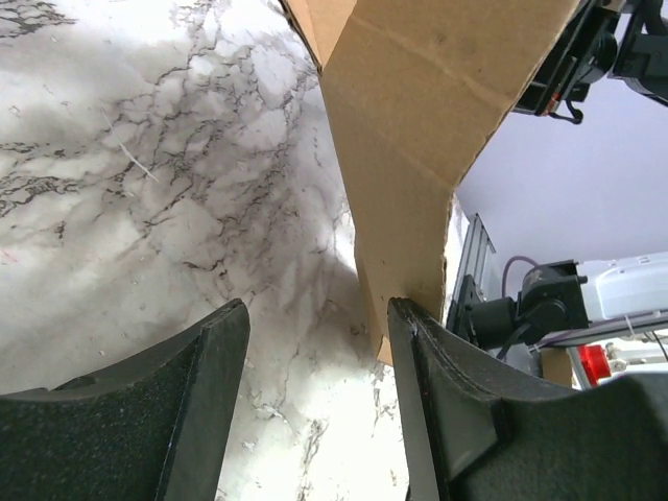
Q1. Distance of point [180, 297] from camera < 100 millimeters? Write 1 for yes and 0 for no.
A1. 0

Q2. does the camera sit more than 300 millimeters from the cardboard panel near [418, 137]
Write 1 for yes and 0 for no.
A2. 0

Q3. Judging from the image, how far is the cardboard panel near [418, 137] from point [275, 28]? I need it in mm.
A3. 333 millimeters

